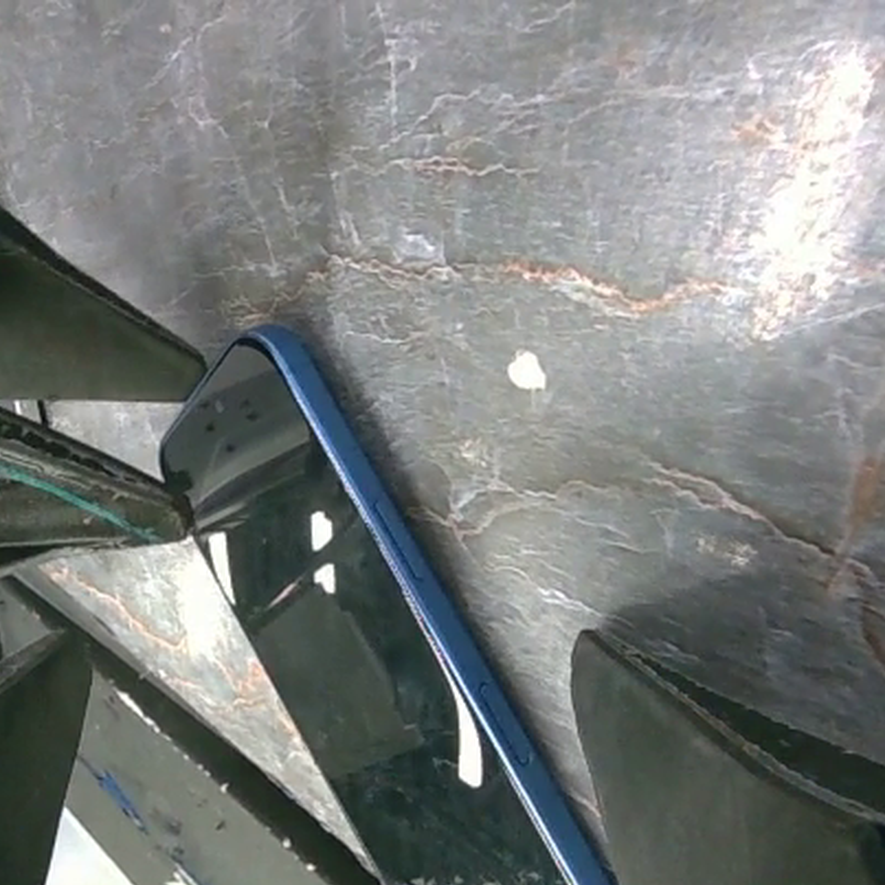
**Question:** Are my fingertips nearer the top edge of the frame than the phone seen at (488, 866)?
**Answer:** yes

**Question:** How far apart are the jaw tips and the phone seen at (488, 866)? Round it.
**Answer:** 7cm

